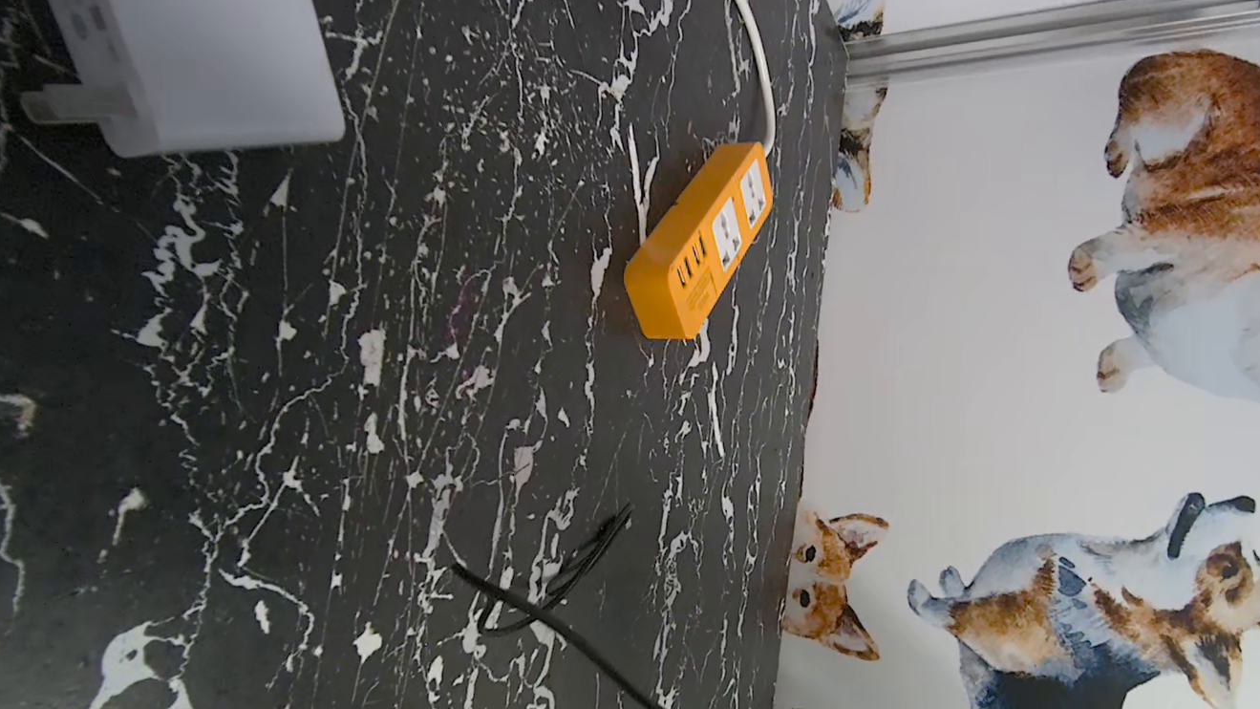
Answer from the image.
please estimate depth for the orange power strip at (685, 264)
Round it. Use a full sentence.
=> The camera is separated from the orange power strip at (685, 264) by 38cm.
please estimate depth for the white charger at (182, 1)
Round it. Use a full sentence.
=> The camera is separated from the white charger at (182, 1) by 16cm.
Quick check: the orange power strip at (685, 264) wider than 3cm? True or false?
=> true
